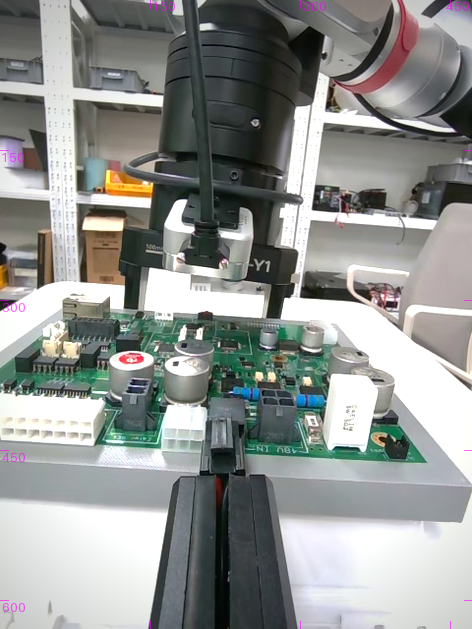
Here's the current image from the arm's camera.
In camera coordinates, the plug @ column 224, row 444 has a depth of 11.4 centimeters.
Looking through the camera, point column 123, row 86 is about 203.2 centimeters away.
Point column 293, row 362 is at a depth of 21.2 centimeters.
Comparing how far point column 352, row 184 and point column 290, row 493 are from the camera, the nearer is point column 290, row 493.
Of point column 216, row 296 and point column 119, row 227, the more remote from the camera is point column 119, row 227.
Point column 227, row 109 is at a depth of 20.7 centimeters.
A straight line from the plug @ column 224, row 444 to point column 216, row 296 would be 73.8 centimeters long.
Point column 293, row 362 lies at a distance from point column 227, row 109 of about 14.2 centimeters.
